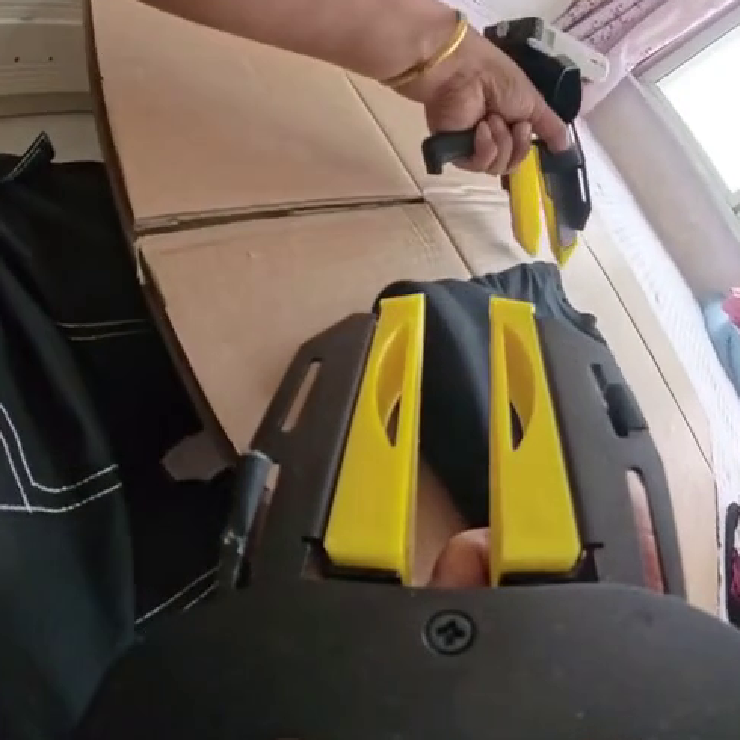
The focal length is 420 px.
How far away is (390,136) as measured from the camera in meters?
0.542

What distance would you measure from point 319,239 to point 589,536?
37.2 centimetres

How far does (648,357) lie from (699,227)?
2474 millimetres

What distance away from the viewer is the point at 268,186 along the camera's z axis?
37.1cm

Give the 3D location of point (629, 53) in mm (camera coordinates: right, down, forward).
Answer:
(1797, -2256, 2083)

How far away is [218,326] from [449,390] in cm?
17.6

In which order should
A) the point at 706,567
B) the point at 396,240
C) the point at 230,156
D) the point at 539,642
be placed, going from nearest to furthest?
1. the point at 539,642
2. the point at 230,156
3. the point at 396,240
4. the point at 706,567

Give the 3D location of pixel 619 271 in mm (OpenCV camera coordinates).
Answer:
(720, -274, 1055)

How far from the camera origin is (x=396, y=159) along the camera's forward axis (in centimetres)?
52.5

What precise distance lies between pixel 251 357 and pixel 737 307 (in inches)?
117.00

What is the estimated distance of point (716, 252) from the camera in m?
2.348

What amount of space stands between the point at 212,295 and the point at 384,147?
0.351 m

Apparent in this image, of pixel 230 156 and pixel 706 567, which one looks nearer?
pixel 230 156

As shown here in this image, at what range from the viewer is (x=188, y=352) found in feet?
0.921

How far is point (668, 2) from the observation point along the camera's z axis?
5.622ft

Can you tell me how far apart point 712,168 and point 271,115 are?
11.699ft

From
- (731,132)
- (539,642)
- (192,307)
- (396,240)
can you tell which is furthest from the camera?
(731,132)

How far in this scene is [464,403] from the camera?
317mm

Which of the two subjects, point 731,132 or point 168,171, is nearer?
point 168,171

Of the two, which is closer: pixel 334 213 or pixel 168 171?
pixel 168 171

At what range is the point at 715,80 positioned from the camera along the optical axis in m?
2.038

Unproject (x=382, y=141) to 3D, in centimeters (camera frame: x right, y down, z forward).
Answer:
(0.9, -31.0, 52.5)

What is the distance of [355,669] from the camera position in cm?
4.7
